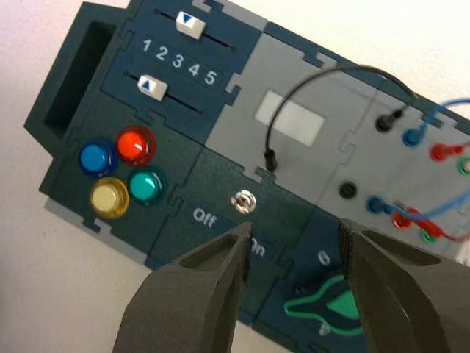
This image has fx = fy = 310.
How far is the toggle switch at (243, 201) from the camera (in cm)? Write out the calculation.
Actual size ≈ 1.9 cm
Endpoints: (235, 193), (253, 210)
Size in the image = √((253 - 235)² + (210 - 193)²) = 25 px
Distance = focal length · actual size / size in the image = 310 · 1.9 / 25 = 23.6 cm
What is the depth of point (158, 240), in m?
0.251
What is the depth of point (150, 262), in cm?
25.3
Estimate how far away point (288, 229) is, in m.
0.242
